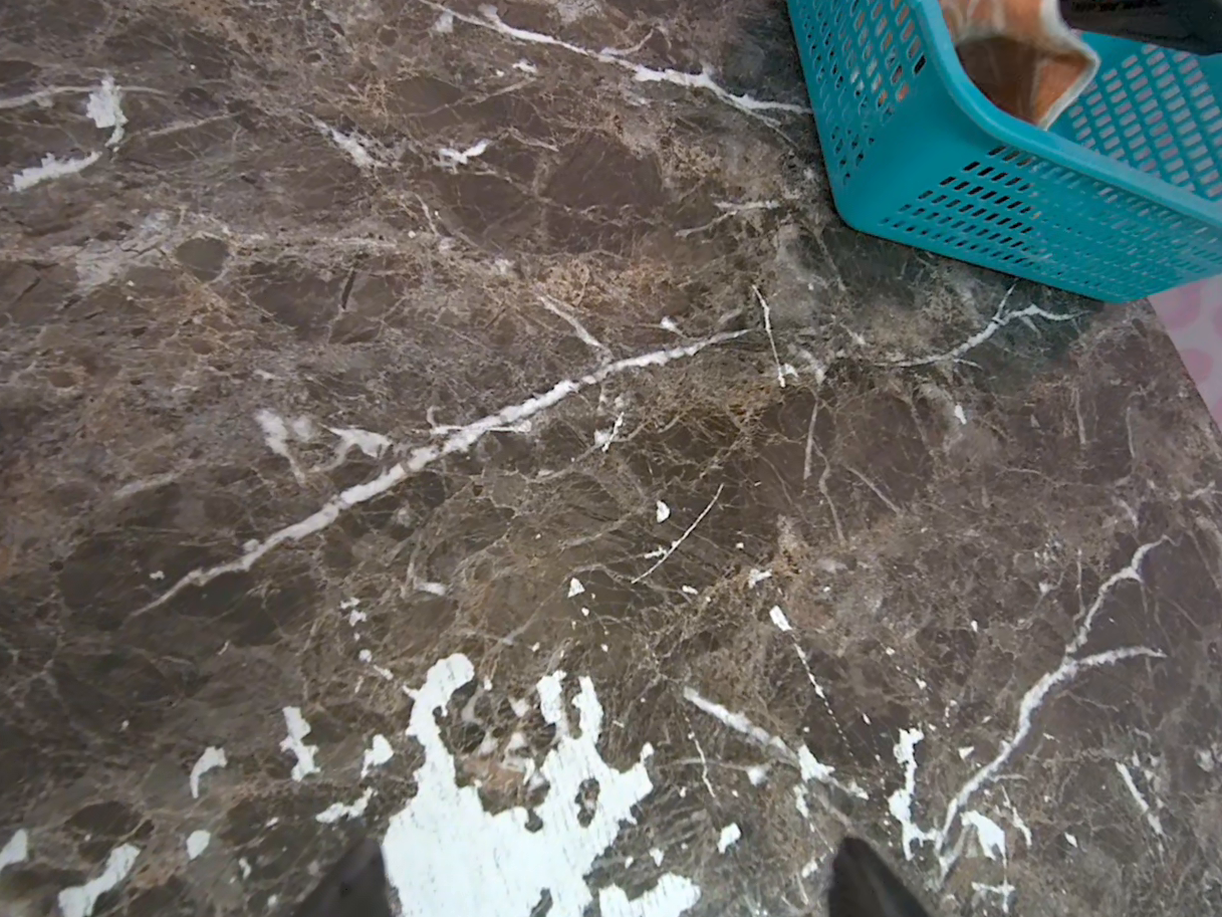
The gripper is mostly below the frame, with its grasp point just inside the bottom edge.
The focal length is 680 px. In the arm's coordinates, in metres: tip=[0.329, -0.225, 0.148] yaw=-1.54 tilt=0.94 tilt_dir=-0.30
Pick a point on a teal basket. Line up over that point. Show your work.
Teal basket: at (1135, 201)
Going straight down, the gripper lands at: (413, 840)
Gap right in the image ≈ 0.334 m
Gap up in the image ≈ 0.284 m
Image right, in the arm's axes = (cos(yaw), sin(yaw)) = (cos(-1.54), sin(-1.54)) = (0.031, -1.000)
Image up, in the arm's axes = (-sin(yaw), cos(yaw)) = (1.000, 0.031)
Move = gap right × image right + gap up × image up = 0.334 × (0.031, -1.000) + 0.284 × (1.000, 0.031) = (0.294, -0.325) m
Target = tip + move = (0.329, -0.225) + (0.294, -0.325) = (0.623, -0.550) m
Distance to move = √(0.294² + (-0.325)²) = 0.438 m
Lined up to begin with (within 0.02 m)? 0.438 ≥ 0.02, so no
